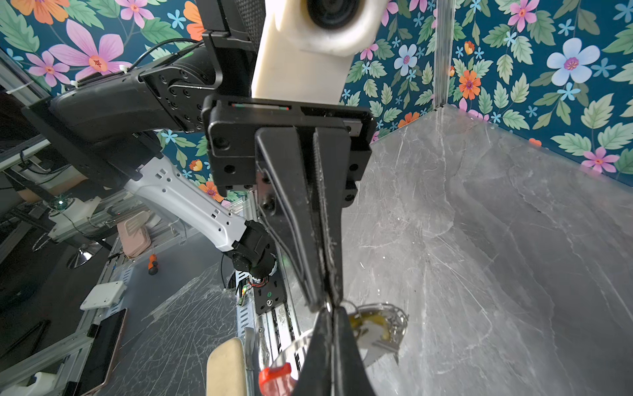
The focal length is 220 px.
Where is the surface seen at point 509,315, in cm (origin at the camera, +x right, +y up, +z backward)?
(29.4, -19.4, -36.9)

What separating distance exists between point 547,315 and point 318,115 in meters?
0.474

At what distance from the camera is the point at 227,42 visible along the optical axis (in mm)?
167

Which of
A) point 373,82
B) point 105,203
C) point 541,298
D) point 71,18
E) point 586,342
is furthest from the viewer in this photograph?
point 105,203

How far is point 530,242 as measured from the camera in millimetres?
433

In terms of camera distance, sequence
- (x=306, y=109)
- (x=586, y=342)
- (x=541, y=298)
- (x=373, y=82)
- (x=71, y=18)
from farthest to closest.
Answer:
(x=373, y=82)
(x=71, y=18)
(x=541, y=298)
(x=586, y=342)
(x=306, y=109)

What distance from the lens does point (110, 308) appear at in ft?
2.000

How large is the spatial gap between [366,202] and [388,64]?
0.444m

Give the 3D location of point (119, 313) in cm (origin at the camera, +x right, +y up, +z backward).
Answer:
(-55.7, -29.9, -58.2)

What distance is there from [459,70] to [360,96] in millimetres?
337

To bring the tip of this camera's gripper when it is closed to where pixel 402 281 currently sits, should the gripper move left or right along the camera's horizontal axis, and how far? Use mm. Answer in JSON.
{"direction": "right", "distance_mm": 145}

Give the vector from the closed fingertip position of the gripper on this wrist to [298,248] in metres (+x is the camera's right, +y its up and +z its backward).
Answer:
(-0.013, 0.027, -0.001)

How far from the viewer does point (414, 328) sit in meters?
0.394

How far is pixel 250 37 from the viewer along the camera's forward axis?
0.160m

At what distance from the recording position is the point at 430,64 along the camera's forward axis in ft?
2.571

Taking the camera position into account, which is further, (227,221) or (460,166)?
(460,166)

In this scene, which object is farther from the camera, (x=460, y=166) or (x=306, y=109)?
(x=460, y=166)

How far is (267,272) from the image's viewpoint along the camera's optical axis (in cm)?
52.4

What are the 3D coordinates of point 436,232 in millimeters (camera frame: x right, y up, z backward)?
(234, -88, -500)

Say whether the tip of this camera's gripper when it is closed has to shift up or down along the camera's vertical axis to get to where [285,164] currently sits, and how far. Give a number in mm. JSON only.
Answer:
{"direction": "up", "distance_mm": 63}

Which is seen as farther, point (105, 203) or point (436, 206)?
point (105, 203)

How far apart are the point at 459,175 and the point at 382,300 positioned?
0.369m

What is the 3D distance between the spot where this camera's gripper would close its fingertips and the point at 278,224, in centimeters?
5.9

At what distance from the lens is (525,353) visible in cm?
33.4

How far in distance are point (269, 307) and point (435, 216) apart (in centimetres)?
42.4

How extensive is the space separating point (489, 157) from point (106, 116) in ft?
2.478

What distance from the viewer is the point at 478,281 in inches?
16.30
